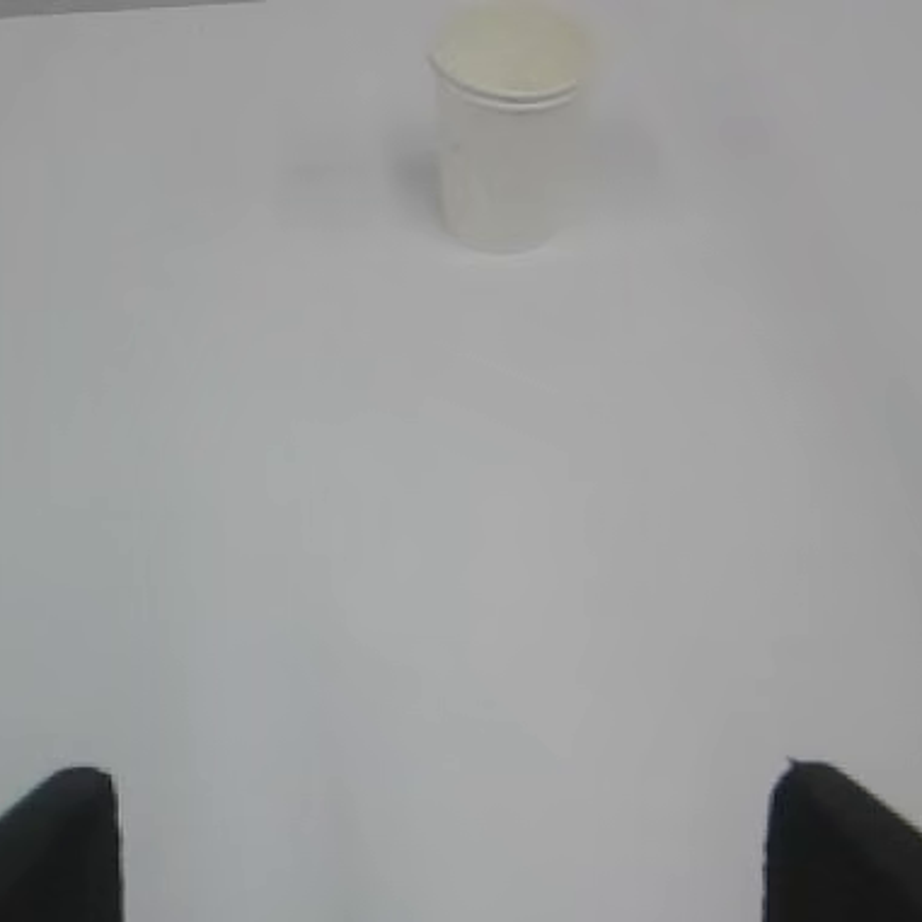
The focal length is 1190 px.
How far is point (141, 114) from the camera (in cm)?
61.3
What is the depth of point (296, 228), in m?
0.56
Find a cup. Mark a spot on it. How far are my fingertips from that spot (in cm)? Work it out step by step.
Where the fingertips would meet: at (443, 854), depth ≈ 12.0 cm
Cup: at (509, 61), depth ≈ 52.3 cm
Ahead = object depth - fingertip depth = 52.3 - 12.0 = 40.3 cm
Right of the fingertips ≈ 3.6 cm
Down from the fingertips ≈ -24.2 cm
Straight-line distance = √(ahead² + right² + down²) = √(40.3² + 3.6² + (-24.2)²) = 47.1 cm
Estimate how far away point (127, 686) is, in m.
0.41
